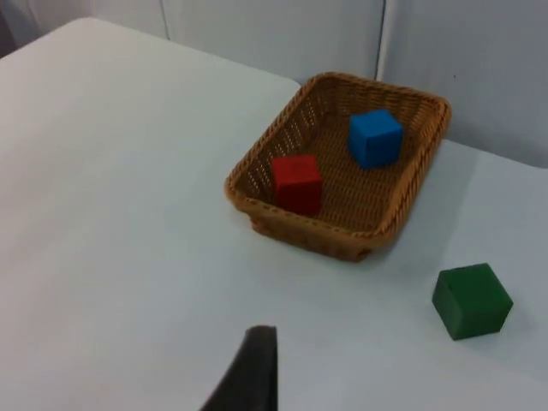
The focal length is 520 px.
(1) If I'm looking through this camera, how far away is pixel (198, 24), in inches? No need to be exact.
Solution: It's 35 in away.
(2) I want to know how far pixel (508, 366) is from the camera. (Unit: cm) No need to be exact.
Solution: Close to 49 cm.
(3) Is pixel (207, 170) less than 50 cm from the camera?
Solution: No
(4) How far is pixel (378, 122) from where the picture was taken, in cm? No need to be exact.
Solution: I'd estimate 65 cm.
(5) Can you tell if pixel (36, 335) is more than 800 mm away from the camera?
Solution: No
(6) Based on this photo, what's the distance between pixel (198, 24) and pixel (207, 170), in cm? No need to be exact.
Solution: My estimate is 32 cm.
